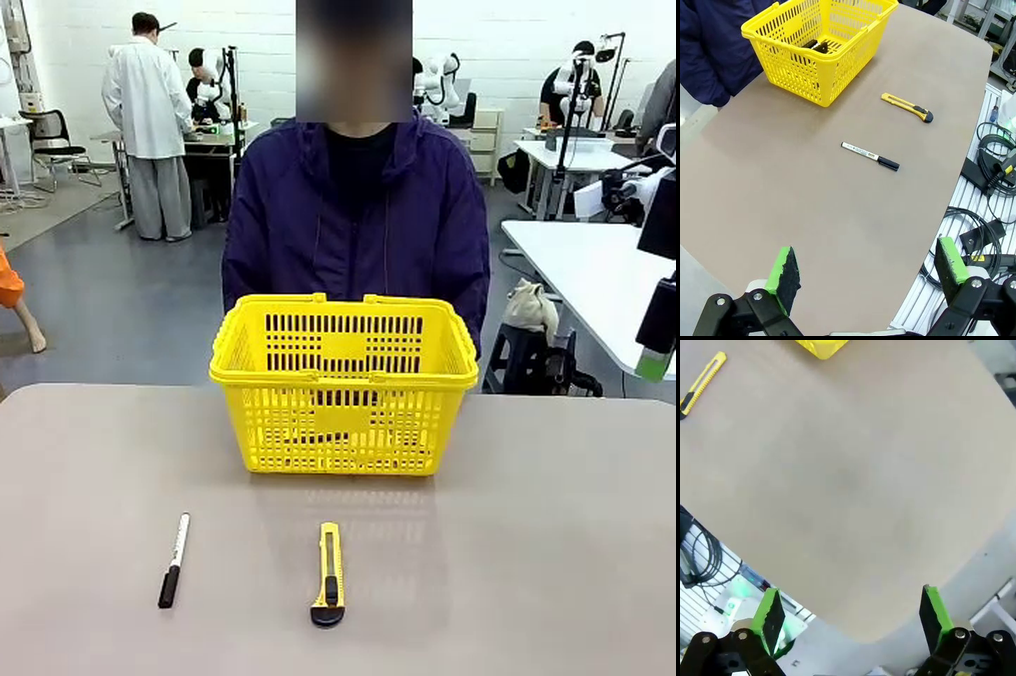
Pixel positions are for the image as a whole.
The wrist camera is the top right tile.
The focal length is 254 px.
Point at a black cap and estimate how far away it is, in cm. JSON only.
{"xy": [889, 163], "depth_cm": 54.6}
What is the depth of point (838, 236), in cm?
47.4
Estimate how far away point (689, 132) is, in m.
1.61
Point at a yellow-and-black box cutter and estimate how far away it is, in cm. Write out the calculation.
Pixel: (907, 106)
Edge pixels: (882, 94), (932, 119)
Size in pixels = sqrt((932 - 882)^2 + (119 - 94)^2) = 56 px
Physical size: about 14.3 cm
Distance = focal length * physical size / size in pixels = 254 * 14.3 / 56 = 64.9 cm
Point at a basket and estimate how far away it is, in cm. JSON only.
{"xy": [800, 73], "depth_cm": 51.8}
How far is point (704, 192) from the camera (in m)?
0.49
